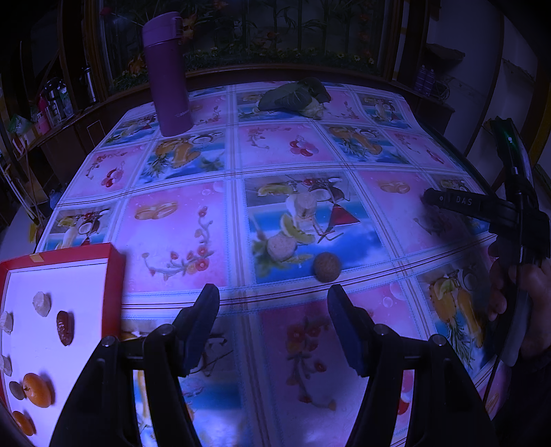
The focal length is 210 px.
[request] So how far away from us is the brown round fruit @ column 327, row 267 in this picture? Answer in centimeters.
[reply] 15.3 centimeters.
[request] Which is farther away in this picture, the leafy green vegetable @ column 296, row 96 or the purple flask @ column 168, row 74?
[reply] The leafy green vegetable.
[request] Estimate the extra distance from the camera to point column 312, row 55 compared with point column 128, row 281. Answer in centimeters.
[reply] 74.8 centimeters.
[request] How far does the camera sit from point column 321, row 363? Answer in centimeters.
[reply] 12.4 centimeters.
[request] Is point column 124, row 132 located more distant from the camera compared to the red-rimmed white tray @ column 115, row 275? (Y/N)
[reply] Y.
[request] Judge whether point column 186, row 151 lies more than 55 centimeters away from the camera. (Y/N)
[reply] N.
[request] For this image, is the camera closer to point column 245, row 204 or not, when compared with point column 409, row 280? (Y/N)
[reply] N.
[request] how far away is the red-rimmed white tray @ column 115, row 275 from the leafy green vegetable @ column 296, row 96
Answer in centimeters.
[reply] 38.7 centimeters.
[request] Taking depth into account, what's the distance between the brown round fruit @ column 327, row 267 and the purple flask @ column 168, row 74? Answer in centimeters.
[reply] 34.7 centimeters.
